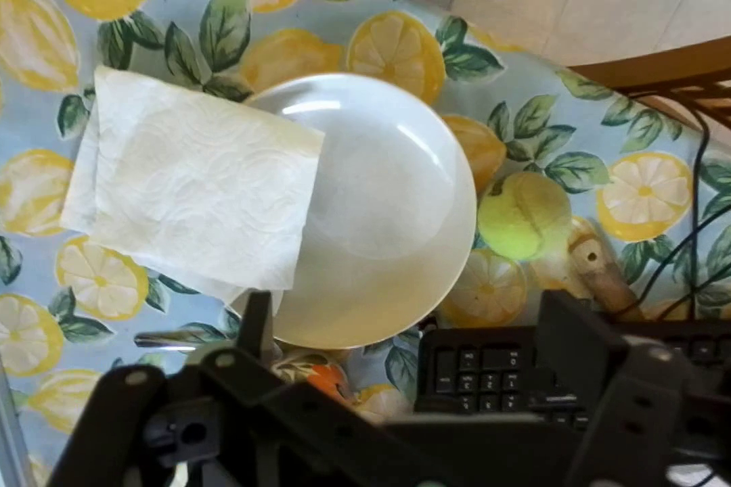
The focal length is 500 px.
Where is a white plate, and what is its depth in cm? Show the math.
Position in the image: (388, 232)
Edge pixels: (352, 74), (383, 339)
Size in pixels = sqrt((383 - 352)**2 + (339 - 74)**2) = 267 px
True size ~ 21.0 cm
Distance = focal length * true size / size in pixels = 500 * 21.0 / 267 = 39.3 cm
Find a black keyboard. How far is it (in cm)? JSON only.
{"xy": [484, 374], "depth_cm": 41.1}
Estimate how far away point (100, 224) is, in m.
0.39
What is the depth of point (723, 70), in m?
0.50
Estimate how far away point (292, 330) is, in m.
0.42
